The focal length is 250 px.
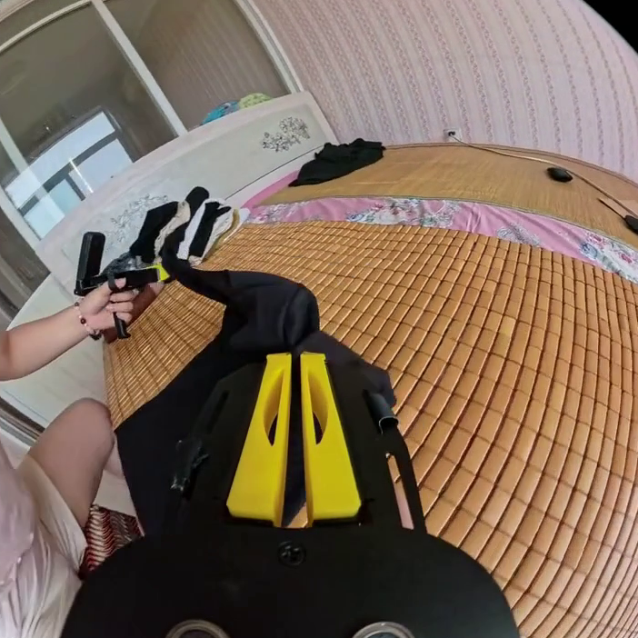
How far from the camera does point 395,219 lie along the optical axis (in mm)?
646

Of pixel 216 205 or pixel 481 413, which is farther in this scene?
pixel 216 205

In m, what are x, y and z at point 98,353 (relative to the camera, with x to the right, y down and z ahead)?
(-1.143, 0.142, 1.008)

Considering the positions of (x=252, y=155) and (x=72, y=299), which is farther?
(x=252, y=155)

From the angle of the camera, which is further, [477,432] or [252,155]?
[252,155]

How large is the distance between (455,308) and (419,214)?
36.5cm

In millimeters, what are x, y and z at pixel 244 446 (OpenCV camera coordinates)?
(-22, 38, 67)

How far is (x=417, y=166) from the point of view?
3.038 ft

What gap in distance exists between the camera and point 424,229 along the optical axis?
56.5 cm

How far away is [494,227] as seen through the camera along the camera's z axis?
0.491 m

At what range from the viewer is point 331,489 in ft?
0.188

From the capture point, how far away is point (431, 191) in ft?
2.347

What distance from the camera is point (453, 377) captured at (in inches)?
11.66

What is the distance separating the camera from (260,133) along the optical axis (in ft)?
4.083

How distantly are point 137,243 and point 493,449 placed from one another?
116.6cm

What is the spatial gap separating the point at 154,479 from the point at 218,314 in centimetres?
39.7

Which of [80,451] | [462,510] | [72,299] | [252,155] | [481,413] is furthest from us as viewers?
[252,155]

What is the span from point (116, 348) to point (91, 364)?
1.867 ft

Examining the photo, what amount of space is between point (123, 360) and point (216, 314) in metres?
0.377

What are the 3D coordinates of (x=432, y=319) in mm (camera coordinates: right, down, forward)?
(173, -3, 374)

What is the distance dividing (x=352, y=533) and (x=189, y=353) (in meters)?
0.561

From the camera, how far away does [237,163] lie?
1214 millimetres

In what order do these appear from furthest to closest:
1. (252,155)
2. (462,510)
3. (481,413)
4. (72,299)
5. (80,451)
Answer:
(252,155)
(72,299)
(80,451)
(481,413)
(462,510)
